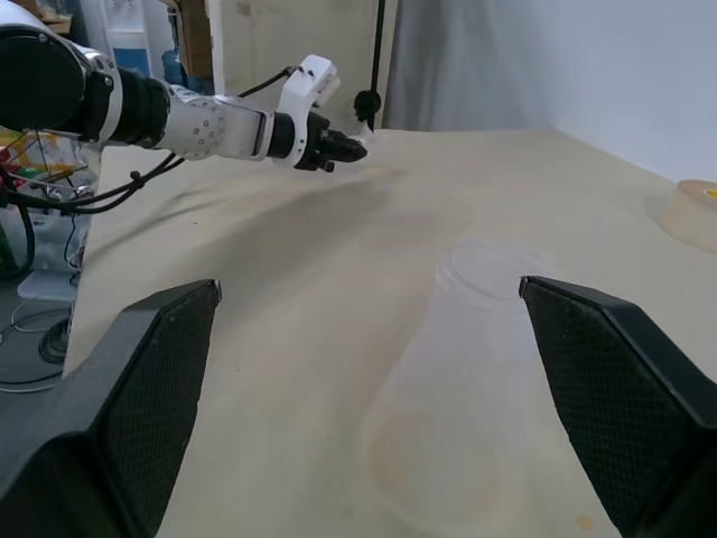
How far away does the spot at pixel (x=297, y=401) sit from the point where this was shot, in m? 0.277 m, roughly.
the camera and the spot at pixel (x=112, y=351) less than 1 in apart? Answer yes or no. No.
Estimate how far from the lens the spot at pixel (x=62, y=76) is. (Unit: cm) Roughly 29.3 cm.
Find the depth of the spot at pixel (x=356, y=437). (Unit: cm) About 25.7 cm from the camera.
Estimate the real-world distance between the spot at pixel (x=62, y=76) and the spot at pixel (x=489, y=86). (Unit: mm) They're about 979 mm apart.
